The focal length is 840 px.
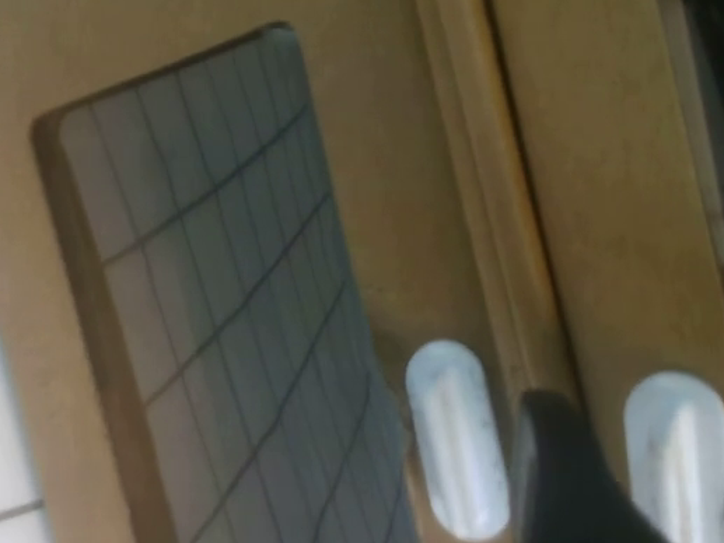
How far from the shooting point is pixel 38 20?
197mm

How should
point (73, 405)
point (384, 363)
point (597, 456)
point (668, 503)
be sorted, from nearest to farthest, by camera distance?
point (597, 456), point (668, 503), point (384, 363), point (73, 405)

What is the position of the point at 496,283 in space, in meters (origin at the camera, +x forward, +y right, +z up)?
(0.161, 0.025, -0.002)

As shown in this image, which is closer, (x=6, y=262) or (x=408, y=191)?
(x=408, y=191)

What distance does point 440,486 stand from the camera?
169mm

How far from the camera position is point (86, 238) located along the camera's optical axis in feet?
0.70

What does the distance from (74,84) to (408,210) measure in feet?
0.29

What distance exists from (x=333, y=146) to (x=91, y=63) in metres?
0.07

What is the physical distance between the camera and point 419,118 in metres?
0.16

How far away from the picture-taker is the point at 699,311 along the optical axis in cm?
14.7

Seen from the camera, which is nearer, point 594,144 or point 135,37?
point 594,144

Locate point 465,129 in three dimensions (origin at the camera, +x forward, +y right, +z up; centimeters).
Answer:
(15.7, 1.9, 2.6)

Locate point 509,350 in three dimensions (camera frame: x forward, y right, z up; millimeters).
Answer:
(163, 28, -15)

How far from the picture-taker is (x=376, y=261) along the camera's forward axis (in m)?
0.17

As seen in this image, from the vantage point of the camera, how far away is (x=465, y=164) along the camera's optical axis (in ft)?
0.52

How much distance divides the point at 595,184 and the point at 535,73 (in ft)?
0.07

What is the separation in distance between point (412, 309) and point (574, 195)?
39mm

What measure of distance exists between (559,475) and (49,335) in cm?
15.8

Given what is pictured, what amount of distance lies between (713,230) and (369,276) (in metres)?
0.07

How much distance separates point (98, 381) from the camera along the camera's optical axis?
0.21 m

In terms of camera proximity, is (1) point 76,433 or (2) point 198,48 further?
(1) point 76,433

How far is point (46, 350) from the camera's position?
0.21 m

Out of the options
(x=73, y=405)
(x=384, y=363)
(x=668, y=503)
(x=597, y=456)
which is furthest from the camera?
(x=73, y=405)
